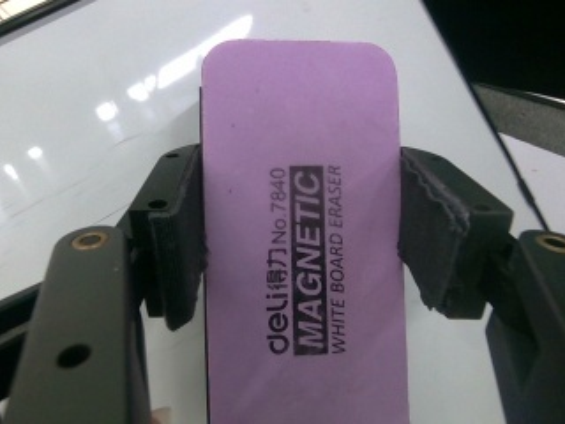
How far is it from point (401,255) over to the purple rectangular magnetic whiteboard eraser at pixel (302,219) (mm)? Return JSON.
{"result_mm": 29}
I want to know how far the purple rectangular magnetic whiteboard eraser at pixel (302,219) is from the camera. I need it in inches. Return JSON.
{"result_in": 4.1}
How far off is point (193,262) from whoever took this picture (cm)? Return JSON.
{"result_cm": 8.6}
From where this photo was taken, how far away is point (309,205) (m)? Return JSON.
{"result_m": 0.104}
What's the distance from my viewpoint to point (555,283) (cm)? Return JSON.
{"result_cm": 6.3}
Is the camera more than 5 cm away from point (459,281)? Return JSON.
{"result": true}
